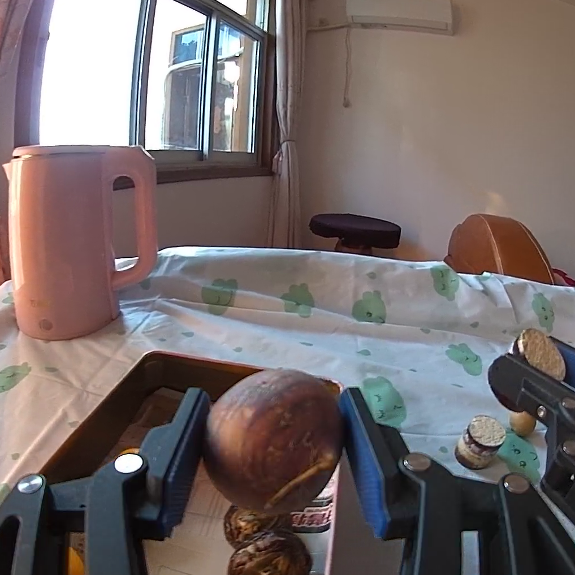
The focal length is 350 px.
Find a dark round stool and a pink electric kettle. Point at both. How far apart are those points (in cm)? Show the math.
Dark round stool: at (354, 231), depth ≈ 199.8 cm
Pink electric kettle: at (80, 240), depth ≈ 32.8 cm
Difference in the image plane ≈ 79.9 cm
Depth difference = 199.8 - 32.8 = 167.0 cm
Straight-line distance = √(difference in the image plane² + depth difference²) = √(79.9² + 167.0²) = 185.1 cm
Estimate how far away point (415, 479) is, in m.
0.069
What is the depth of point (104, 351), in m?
0.325
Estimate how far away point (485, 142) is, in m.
1.899
